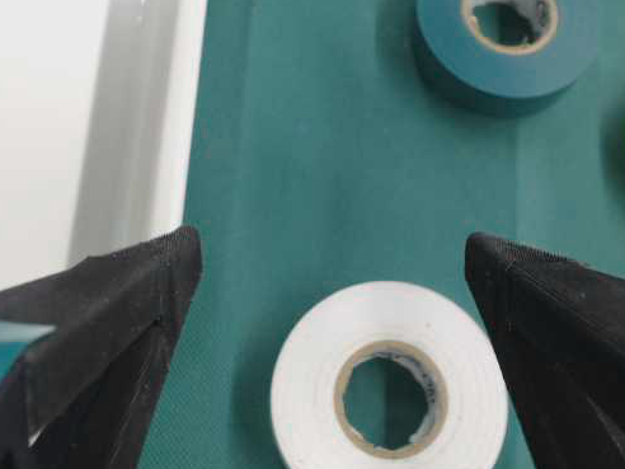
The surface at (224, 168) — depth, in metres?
0.29 metres
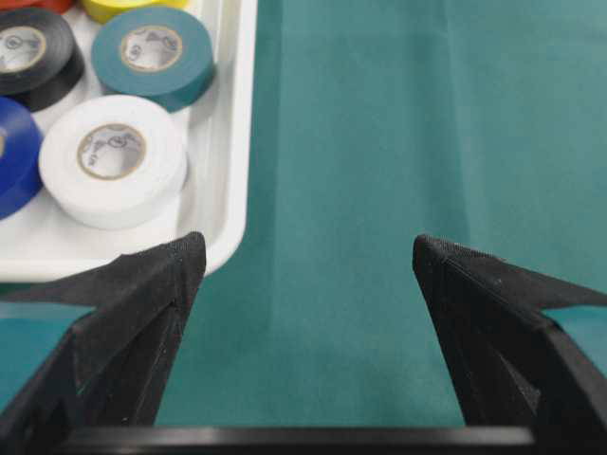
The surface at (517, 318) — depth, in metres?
0.10 metres
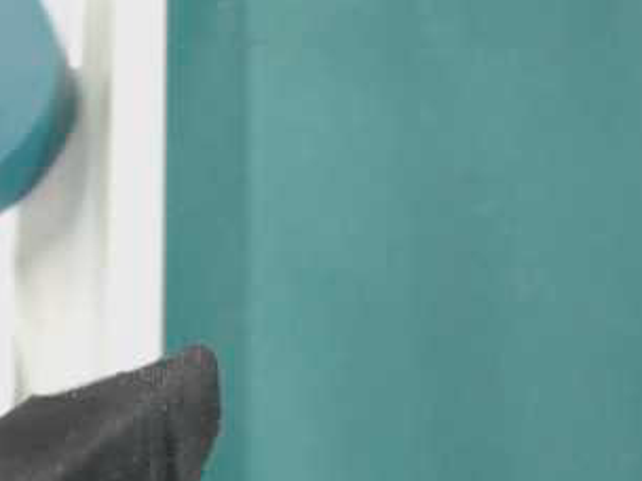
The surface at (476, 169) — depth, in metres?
0.32 metres
